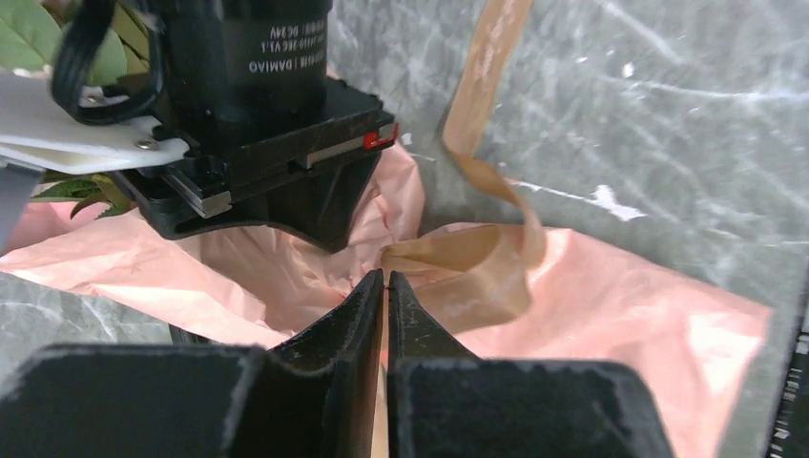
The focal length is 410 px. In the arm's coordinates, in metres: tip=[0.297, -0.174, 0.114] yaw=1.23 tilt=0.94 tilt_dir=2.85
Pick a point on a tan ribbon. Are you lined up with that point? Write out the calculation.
Tan ribbon: pixel (462, 304)
Going straight down, the gripper lands at: (405, 269)
Offset right in the image ≈ 0.029 m
Offset up in the image ≈ -0.009 m
Image right, in the arm's axes = (cos(yaw), sin(yaw)) = (cos(1.23), sin(1.23)) = (0.334, 0.942)
Image up, in the arm's axes = (-sin(yaw), cos(yaw)) = (-0.942, 0.334)
Move = offset right × image right + offset up × image up = 0.029 × (0.334, 0.942) + (-0.009) × (-0.942, 0.334) = (0.018, 0.024) m
Goal = tip + move = (0.297, -0.174) + (0.018, 0.024) = (0.315, -0.150) m
Distance to move = √(0.018² + 0.024²) = 0.030 m
Lined up (within 0.02 m)? 0.030 ≥ 0.02, so no
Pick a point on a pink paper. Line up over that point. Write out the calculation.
Pink paper: pixel (239, 283)
Going straight down, the gripper lands at: (405, 269)
Offset right in the image ≈ -0.080 m
Offset up in the image ≈ -0.006 m
Image right, in the arm's axes = (cos(yaw), sin(yaw)) = (cos(1.23), sin(1.23)) = (0.334, 0.942)
Image up, in the arm's axes = (-sin(yaw), cos(yaw)) = (-0.942, 0.334)
Move = offset right × image right + offset up × image up = -0.080 × (0.334, 0.942) + (-0.006) × (-0.942, 0.334) = (-0.021, -0.077) m
Goal = tip + move = (0.297, -0.174) + (-0.021, -0.077) = (0.276, -0.251) m
Distance to move = √((-0.021)² + (-0.077)²) = 0.080 m
Lined up to begin with (within 0.02 m)? 0.080 ≥ 0.02, so no
